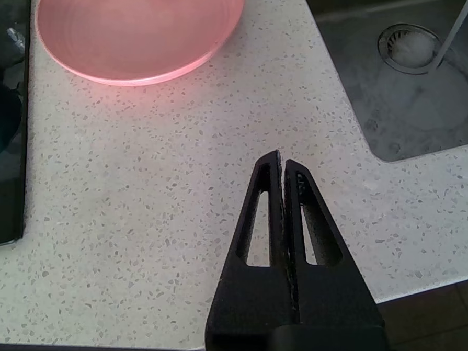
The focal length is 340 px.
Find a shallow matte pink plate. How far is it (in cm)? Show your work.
Pixel: (130, 35)
Opposite edges: (40, 36), (228, 36)
Span in the image = 228 - 40 = 188 px
Physical span ≈ 17.4 cm
Distance from the camera = focal length × physical span / span in the image = 340 × 17.4 / 188 = 31.5 cm
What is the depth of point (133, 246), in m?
0.260
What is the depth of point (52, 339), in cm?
23.6
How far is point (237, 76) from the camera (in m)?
0.316
